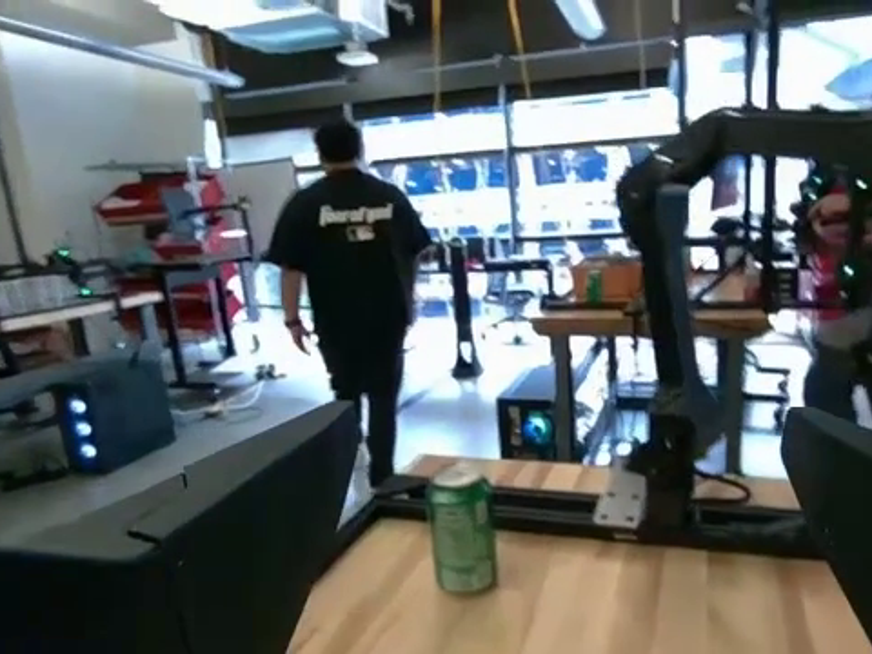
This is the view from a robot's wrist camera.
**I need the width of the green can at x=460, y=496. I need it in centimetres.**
6.0 cm

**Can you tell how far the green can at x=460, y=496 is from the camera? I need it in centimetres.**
57.5 cm

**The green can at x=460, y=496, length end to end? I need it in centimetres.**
12.6 cm

